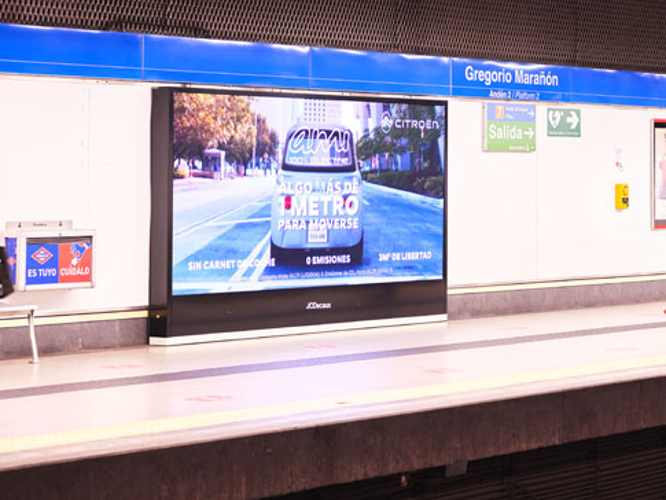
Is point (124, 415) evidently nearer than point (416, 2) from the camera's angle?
Yes

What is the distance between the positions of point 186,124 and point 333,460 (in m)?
3.81

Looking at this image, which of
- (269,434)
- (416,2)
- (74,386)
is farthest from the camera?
(416,2)

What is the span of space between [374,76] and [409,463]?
15.9ft

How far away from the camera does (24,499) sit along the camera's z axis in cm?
505

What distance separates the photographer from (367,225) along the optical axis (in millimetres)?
10142

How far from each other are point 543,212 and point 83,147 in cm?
485

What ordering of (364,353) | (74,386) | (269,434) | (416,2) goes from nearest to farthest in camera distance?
(269,434) → (74,386) → (364,353) → (416,2)

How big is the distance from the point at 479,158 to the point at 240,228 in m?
2.79

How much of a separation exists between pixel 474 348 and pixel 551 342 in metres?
0.71

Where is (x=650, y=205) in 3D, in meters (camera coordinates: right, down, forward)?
(3.45, -0.48, 12.51)

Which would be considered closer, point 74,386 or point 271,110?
point 74,386

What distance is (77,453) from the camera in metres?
5.24

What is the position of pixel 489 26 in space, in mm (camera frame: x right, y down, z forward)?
(1500, -2139, 11044)

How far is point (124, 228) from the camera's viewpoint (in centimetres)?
905

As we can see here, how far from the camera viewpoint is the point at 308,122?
9753 millimetres

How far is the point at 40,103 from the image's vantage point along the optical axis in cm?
854

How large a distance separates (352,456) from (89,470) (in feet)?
4.89

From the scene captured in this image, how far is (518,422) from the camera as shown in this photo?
22.4 ft

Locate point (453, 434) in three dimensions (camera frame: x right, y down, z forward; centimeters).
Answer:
(68, 104, 654)

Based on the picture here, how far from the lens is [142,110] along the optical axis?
9071mm

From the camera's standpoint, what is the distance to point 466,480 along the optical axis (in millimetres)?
7414
